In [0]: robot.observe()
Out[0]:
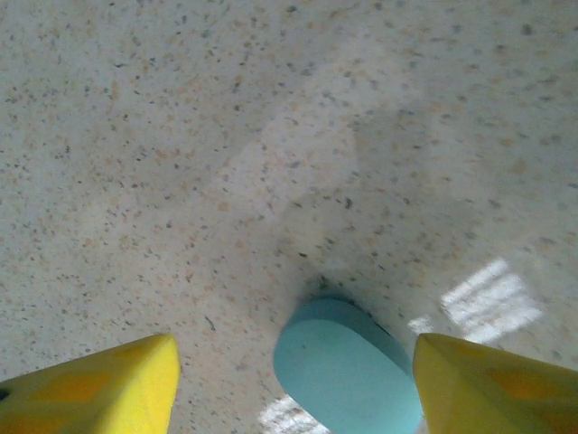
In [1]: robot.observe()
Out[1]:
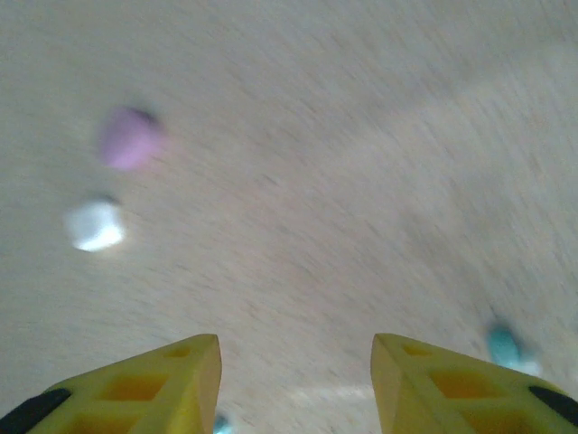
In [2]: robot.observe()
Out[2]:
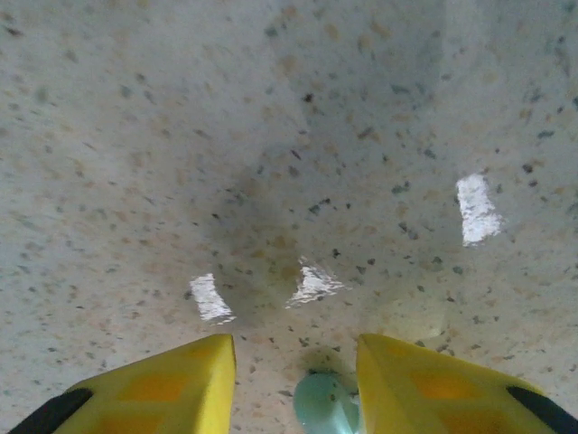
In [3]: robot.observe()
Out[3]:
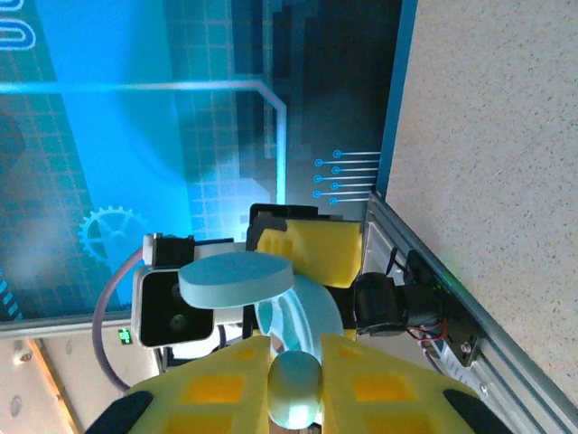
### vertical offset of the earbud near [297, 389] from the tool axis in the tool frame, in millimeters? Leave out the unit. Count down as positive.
+2

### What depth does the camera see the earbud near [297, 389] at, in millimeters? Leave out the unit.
85

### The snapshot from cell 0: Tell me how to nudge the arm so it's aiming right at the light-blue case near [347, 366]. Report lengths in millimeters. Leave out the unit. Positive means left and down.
-19, +28

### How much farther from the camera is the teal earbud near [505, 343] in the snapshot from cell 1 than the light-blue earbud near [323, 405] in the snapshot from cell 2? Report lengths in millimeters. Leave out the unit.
100

